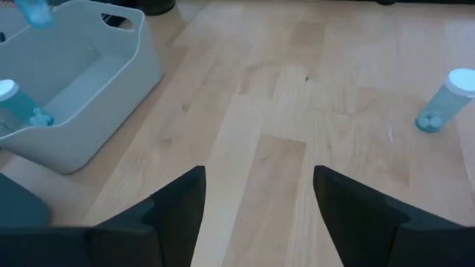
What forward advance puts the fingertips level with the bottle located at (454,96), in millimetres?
About 100 millimetres.

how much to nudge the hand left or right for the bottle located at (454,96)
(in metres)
Right by 0.167 metres.

